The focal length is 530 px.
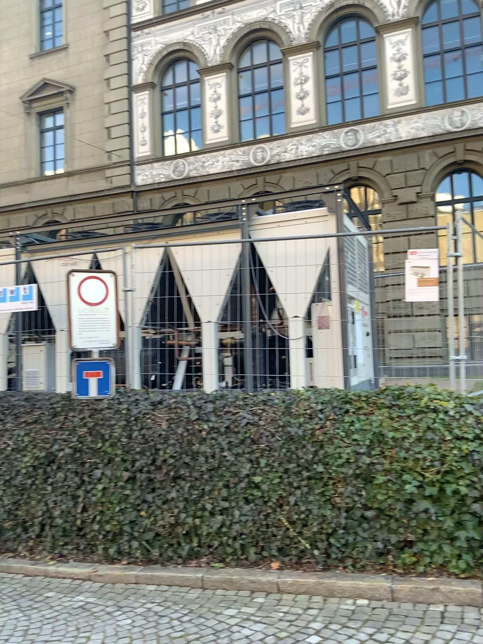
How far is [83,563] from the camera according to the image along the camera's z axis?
4738mm

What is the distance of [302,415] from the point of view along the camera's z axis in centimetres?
443

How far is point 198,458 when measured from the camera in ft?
15.2

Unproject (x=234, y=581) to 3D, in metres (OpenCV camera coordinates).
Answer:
(-0.05, 2.06, 4.13)

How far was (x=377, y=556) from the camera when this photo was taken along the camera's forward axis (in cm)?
399

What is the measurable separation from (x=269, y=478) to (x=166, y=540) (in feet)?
3.72

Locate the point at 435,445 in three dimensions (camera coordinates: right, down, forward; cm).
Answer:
(143, 96, 392)

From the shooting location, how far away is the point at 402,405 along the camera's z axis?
417cm

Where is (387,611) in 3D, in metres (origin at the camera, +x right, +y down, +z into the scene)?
(0.97, 1.95, 3.51)

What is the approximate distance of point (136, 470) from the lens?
191 inches

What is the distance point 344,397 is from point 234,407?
970 mm

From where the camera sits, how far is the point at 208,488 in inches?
179

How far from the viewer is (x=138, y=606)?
3.87 m

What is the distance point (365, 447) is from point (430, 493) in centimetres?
55

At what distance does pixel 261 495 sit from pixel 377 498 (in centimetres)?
93

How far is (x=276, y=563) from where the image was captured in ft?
14.0
